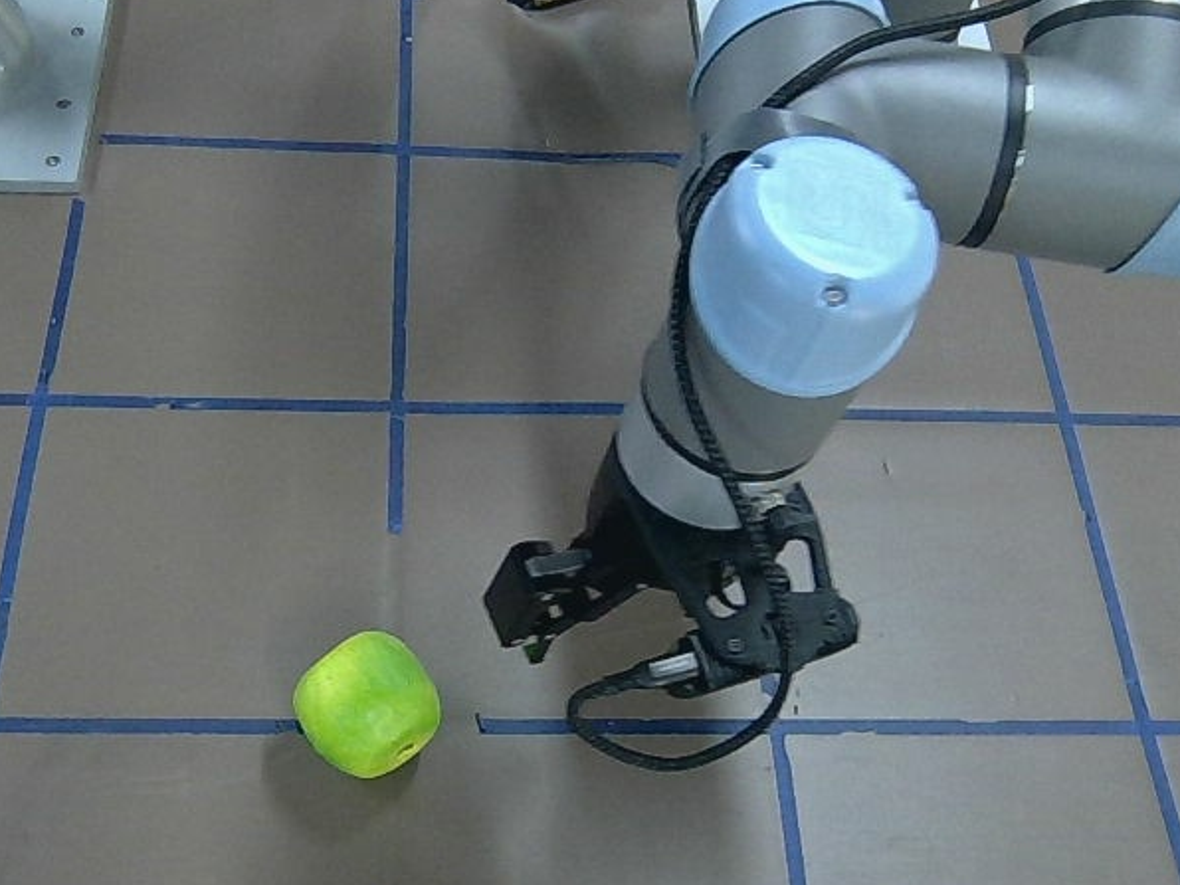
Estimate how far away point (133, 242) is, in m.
1.033
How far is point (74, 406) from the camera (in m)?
0.958
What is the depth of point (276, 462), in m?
0.946
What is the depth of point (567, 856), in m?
0.818
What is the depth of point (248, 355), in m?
0.988
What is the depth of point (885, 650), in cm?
89.6
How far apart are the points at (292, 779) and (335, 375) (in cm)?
30.1
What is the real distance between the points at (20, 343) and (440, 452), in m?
0.313
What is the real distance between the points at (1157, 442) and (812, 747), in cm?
36.0
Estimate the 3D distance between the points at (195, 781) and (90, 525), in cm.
19.3
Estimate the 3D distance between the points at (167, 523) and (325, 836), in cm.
24.0
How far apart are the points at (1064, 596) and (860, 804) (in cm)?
21.5
